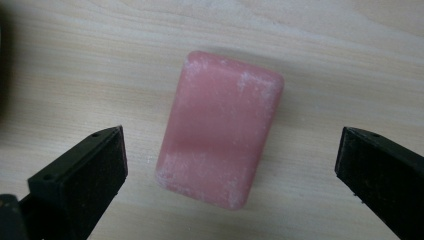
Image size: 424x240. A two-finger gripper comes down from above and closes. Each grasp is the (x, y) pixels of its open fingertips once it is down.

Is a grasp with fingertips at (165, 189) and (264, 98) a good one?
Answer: No

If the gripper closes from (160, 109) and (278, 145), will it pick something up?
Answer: Yes

